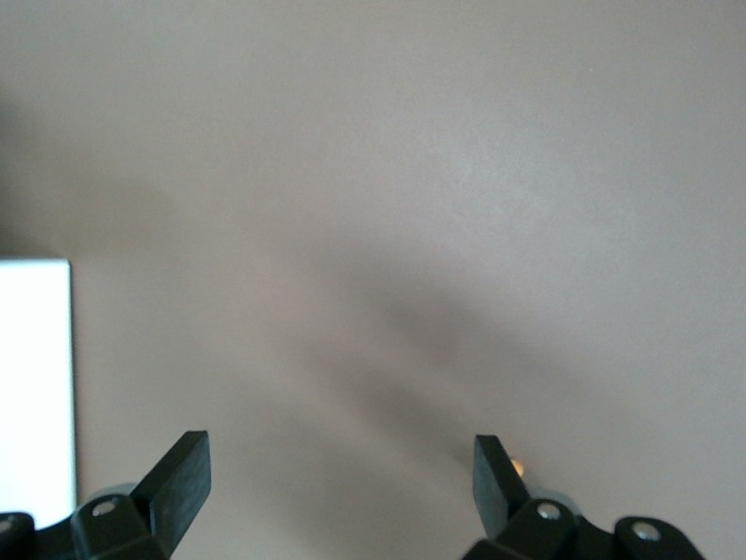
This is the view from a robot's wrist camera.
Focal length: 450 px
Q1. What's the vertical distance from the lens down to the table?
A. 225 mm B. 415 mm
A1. B

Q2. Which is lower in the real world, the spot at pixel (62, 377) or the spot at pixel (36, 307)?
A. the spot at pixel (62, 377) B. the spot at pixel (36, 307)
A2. A

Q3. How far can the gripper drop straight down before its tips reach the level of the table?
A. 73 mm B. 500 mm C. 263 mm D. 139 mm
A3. C

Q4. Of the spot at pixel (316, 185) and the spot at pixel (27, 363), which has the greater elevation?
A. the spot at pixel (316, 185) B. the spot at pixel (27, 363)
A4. B

